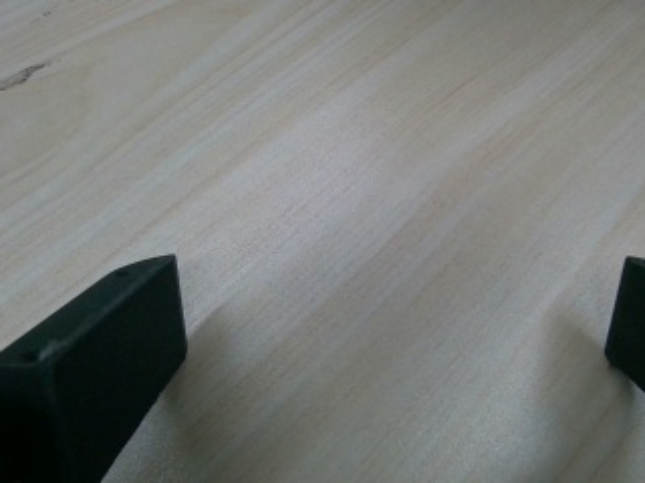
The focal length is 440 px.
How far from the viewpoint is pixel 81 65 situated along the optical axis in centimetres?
14.3

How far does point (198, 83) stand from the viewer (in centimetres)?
13.6

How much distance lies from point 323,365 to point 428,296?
2.9 cm

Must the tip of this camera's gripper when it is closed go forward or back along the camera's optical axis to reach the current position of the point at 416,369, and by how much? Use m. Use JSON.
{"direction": "back", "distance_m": 0.017}

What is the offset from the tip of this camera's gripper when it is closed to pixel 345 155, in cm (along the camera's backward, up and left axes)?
(-0.9, 3.1, 1.2)

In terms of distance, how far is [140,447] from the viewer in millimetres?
92

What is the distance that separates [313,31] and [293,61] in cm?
1.5

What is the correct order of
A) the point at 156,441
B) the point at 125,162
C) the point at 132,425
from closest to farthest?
the point at 132,425 < the point at 156,441 < the point at 125,162

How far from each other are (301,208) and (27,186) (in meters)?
0.07

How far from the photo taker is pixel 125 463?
9.1 centimetres

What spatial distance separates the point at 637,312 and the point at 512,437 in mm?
36

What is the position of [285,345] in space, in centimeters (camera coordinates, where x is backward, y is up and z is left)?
(-10.0, -2.3, 0.8)

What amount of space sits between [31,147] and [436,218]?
11.4 cm

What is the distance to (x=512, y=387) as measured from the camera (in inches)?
3.61

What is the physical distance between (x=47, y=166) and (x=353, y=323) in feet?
0.31

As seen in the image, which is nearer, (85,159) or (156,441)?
(156,441)

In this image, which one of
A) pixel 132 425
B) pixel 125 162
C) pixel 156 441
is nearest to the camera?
pixel 132 425

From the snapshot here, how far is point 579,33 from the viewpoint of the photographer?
5.45 inches

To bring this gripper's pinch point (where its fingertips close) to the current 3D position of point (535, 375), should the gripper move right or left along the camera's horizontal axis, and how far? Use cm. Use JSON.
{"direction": "right", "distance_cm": 2.8}

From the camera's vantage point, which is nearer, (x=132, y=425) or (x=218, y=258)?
(x=132, y=425)

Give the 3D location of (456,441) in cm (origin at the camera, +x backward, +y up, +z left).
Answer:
(-8.8, -4.1, -2.8)

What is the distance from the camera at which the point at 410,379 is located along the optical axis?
0.09m

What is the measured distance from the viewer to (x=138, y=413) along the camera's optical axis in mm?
74

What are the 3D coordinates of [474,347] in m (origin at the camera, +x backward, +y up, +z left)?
(-0.096, -0.024, -0.034)

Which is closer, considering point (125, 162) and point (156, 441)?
point (156, 441)

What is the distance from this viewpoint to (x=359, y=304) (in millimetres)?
102

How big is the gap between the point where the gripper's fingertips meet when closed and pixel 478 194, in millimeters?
31
